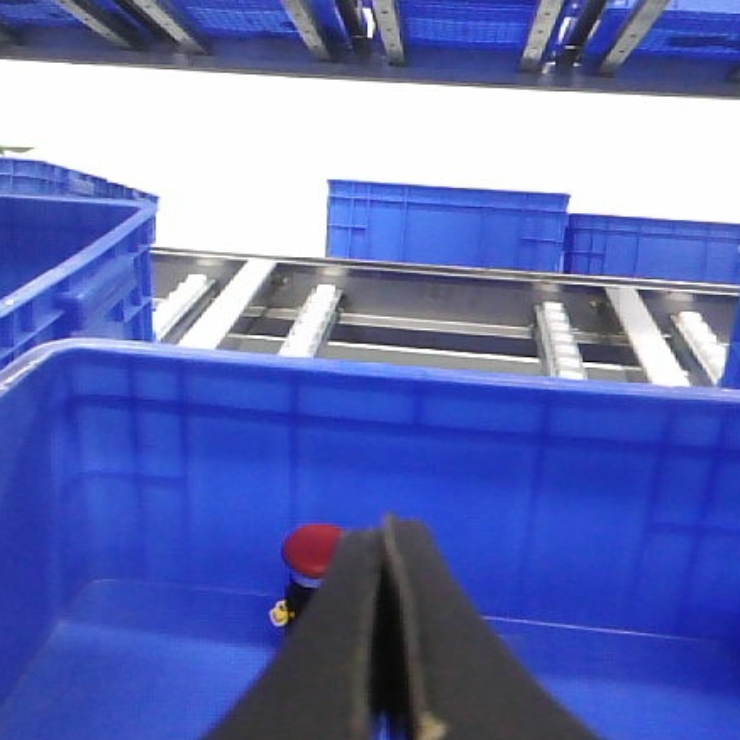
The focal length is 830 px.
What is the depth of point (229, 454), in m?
0.466
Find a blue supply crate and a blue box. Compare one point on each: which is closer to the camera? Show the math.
Blue supply crate: at (378, 222), depth ≈ 128.4 cm
Blue box: at (607, 244), depth ≈ 147.3 cm
Depths: 128.4 < 147.3
Closer to the camera: blue supply crate
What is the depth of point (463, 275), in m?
1.012
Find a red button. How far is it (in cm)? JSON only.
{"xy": [310, 544], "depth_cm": 43.2}
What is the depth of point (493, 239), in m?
1.276
